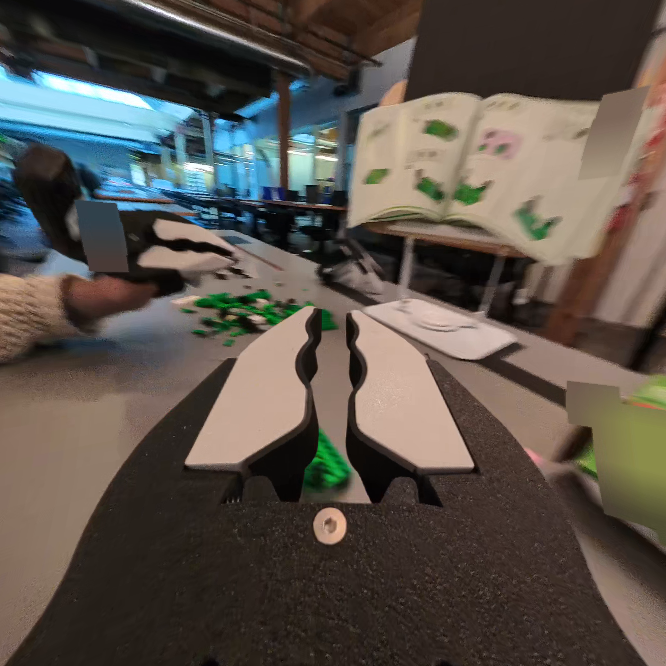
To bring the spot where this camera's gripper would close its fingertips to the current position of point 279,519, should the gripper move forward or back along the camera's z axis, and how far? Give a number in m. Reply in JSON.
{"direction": "back", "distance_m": 0.093}

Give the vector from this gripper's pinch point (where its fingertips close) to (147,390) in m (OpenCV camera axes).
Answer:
(-0.192, 0.069, 0.147)

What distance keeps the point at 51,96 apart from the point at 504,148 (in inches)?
288.37

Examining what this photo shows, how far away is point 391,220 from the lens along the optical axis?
0.45 metres

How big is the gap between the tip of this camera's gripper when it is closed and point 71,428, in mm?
260

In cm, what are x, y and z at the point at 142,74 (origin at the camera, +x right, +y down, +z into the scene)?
(-337.1, -457.1, 493.2)

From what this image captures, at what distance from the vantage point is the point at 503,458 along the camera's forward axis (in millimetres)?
65

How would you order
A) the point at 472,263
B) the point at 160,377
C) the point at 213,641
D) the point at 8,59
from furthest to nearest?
the point at 8,59 > the point at 472,263 > the point at 160,377 > the point at 213,641

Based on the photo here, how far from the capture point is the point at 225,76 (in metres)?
4.34

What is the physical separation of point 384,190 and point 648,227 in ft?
11.56

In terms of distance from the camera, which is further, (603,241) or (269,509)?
(603,241)

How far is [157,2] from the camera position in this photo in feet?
10.67

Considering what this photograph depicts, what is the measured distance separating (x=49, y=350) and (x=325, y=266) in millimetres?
504

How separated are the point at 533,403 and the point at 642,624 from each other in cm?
19.4

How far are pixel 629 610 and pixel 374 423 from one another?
21.5cm

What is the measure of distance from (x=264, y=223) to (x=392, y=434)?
510.2 cm

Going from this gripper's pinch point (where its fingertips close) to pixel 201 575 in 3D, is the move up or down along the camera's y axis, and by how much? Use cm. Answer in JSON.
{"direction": "down", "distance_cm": 4.7}

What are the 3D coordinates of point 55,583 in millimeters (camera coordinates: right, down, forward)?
(-147, 133, 148)

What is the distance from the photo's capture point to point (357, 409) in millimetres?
76

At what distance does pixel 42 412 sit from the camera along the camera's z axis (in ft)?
0.83

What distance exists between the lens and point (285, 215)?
3915mm

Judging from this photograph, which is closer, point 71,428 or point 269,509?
point 269,509

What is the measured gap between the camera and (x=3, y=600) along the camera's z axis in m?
0.14

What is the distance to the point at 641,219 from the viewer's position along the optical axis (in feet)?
8.28

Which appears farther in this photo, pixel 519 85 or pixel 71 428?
pixel 519 85

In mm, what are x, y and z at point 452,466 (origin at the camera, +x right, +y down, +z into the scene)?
(27, 30, 63)

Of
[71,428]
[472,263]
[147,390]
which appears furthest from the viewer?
[472,263]
